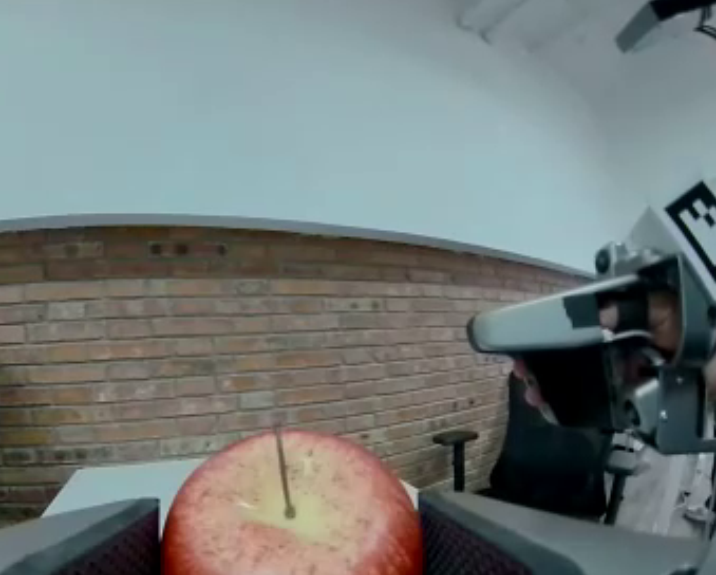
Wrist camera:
**Question:** Range to the apple at pixel (x=290, y=559)?
**Answer:** About 5.0 centimetres

**Question:** I'd like the distance from the camera to the spot at (x=410, y=525).
**Answer:** About 6.6 centimetres

**Question:** Distance of the spot at (x=5, y=434) from the lens?
**Answer:** About 46.8 centimetres

**Question:** The spot at (x=313, y=571) is how far from the camera?
**Answer:** About 4.8 centimetres

**Question:** Estimate the distance from the camera to the spot at (x=368, y=535).
**Answer:** About 5.8 centimetres

**Question:** How far away from the viewer does the spot at (x=353, y=337) sit?
**Answer:** About 108.3 centimetres

